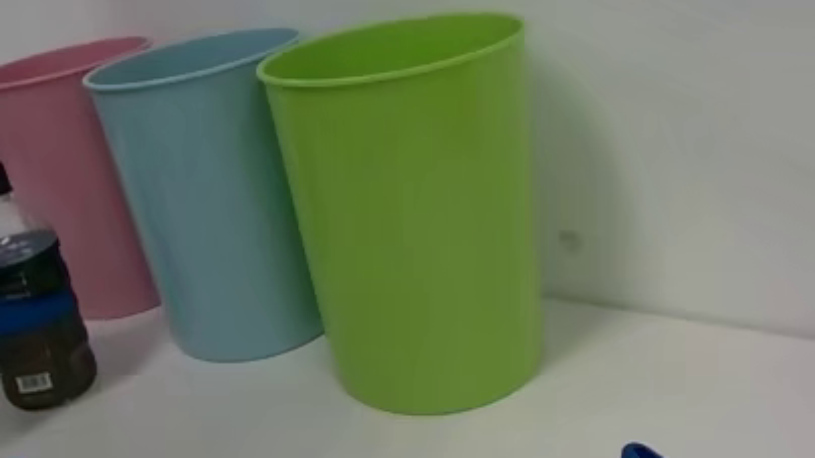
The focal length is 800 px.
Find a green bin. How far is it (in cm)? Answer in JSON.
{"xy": [410, 180], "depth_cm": 43.2}
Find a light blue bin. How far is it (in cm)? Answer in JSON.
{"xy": [198, 158], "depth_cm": 52.5}
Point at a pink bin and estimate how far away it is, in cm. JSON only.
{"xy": [53, 146], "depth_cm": 63.9}
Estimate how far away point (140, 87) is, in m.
0.508
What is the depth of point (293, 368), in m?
0.593
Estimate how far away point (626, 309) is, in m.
0.577
